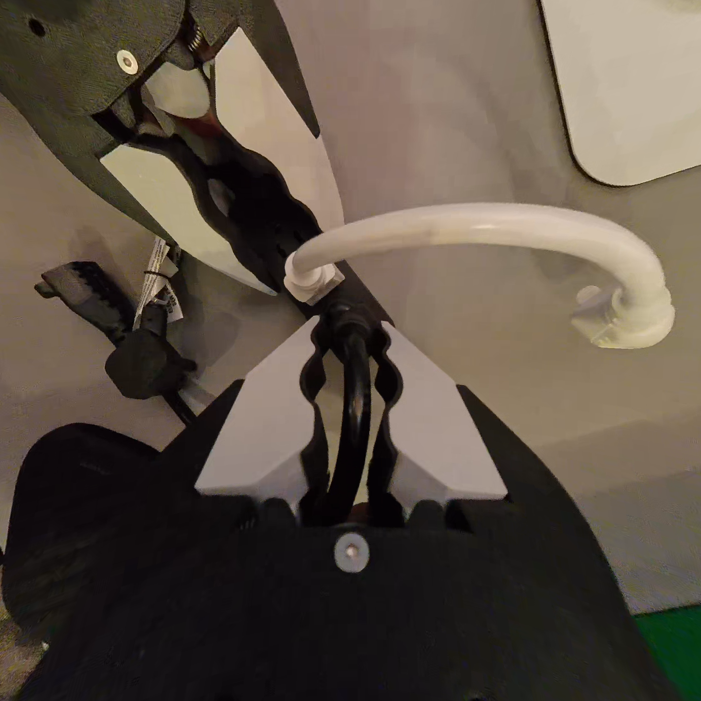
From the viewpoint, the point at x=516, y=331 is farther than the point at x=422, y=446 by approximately 107 millimeters.
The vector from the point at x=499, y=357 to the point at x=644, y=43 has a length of 176 millimeters.
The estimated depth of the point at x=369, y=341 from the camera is 116 millimeters.
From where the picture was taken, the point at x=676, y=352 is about 169 millimeters away.
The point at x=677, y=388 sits 171 millimeters from the camera.
